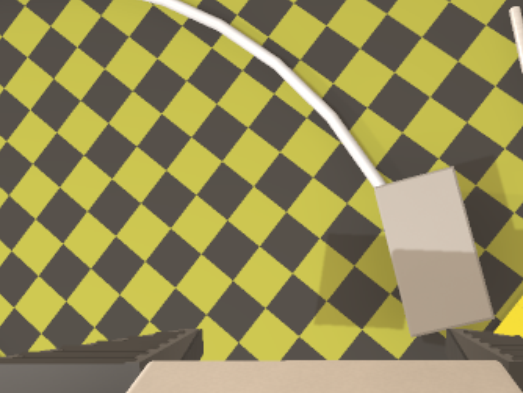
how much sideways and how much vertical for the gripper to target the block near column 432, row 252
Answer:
Right 0.038 m; up 0.019 m.
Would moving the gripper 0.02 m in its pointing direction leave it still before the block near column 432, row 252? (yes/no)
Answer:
Yes.
